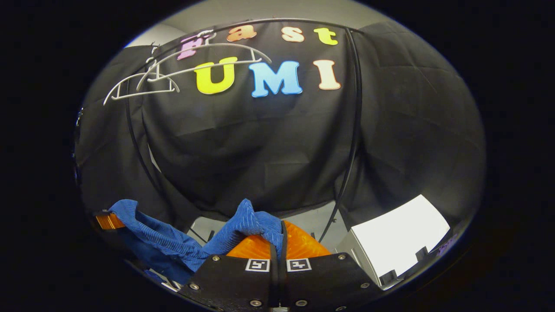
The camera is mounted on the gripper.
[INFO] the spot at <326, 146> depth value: 1037 mm
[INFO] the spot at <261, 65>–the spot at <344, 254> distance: 1075 mm
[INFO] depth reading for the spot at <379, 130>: 754 mm
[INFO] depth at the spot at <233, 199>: 1049 mm
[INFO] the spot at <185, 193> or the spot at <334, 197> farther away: the spot at <334, 197>
